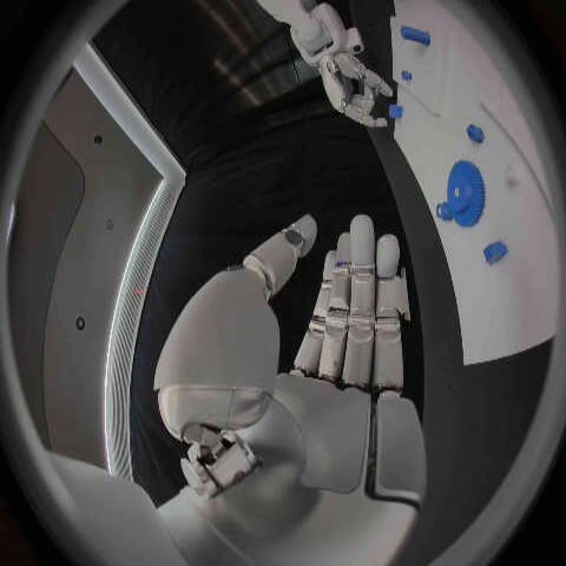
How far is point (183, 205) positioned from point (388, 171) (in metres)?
1.62

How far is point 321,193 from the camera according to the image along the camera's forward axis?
2.515 ft

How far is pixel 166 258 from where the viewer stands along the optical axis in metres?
1.10

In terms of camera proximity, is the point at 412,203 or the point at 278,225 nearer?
the point at 412,203

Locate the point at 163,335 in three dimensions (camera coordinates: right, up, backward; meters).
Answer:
(-0.806, -0.276, -0.852)

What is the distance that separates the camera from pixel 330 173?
0.79 m

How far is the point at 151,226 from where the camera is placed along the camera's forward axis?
1.14 meters

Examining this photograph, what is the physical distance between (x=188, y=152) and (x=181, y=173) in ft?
0.68

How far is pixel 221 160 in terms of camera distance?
130.0cm

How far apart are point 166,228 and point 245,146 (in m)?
0.98

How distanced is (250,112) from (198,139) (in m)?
0.58

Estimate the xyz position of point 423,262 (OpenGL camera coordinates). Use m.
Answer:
(0.272, 0.033, -0.249)

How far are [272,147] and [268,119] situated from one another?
0.35m

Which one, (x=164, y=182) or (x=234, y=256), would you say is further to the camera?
(x=164, y=182)

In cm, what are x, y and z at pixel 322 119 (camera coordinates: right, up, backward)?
(28.5, 103.3, -100.6)

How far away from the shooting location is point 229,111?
105.5cm

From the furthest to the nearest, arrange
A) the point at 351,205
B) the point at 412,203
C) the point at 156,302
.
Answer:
the point at 156,302
the point at 351,205
the point at 412,203

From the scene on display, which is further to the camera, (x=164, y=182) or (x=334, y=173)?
(x=164, y=182)

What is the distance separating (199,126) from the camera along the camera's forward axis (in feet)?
3.67

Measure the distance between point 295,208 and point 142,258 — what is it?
4.343ft

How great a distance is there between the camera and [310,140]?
95.2 centimetres

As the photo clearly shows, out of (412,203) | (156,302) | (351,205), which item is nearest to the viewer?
(412,203)

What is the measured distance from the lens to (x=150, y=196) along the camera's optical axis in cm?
109.0
